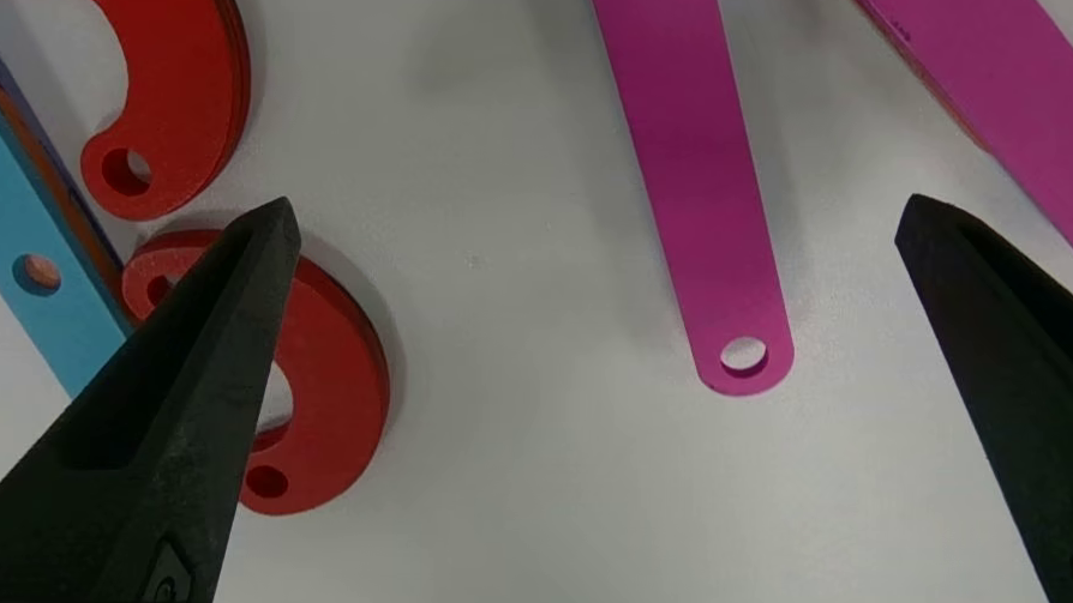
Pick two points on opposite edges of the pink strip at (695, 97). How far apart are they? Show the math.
Actual size ≈ 1.9 cm
Endpoints: (626, 117), (735, 87)
Apparent size = √((735 − 626)² + (117 − 87)²) = 113 px
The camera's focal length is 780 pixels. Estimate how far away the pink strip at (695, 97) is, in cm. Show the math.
Depth = focal length × actual size / apparent size = 780 × 1.9 / 113 = 13.1 cm
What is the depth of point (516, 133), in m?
0.151
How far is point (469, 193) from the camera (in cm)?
15.6
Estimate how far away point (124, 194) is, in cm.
15.1
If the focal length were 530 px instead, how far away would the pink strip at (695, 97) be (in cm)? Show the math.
Depth = focal length × actual size / apparent size = 530 × 1.9 / 113 = 8.9 cm
